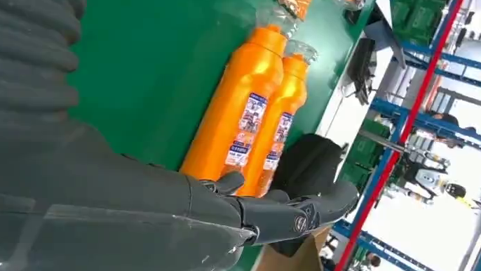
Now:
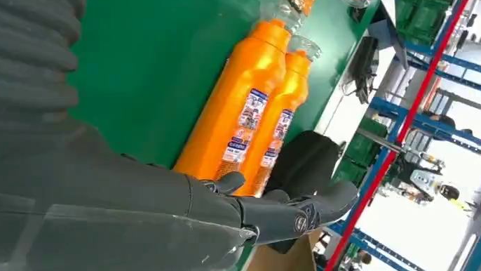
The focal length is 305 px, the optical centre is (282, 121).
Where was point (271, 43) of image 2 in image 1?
[268, 48]
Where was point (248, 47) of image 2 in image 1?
[246, 52]
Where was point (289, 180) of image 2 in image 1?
[293, 183]
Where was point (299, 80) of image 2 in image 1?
[298, 83]
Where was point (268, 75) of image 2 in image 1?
[267, 79]
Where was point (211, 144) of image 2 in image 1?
[213, 148]
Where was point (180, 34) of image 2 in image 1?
[180, 43]
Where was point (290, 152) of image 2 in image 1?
[292, 156]
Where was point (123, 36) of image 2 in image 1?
[125, 47]
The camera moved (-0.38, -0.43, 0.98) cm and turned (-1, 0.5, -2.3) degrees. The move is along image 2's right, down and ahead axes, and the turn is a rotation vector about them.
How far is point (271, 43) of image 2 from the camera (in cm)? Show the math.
In image 1: (268, 48)
Lens distortion: small
Corrected for the turn = (268, 48) rotated by (1, -0.5, 2.3) degrees = (268, 42)
Parallax in x = 268 − 271 = -3 px, too small to triangulate
Depth by eye ≈ 37.8 cm
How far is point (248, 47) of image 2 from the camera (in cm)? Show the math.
In image 1: (246, 52)
Lens distortion: small
Corrected for the turn = (246, 52) rotated by (1, -0.5, 2.3) degrees = (246, 45)
Parallax in x = 246 − 248 = -2 px, too small to triangulate
Depth by eye ≈ 37.0 cm
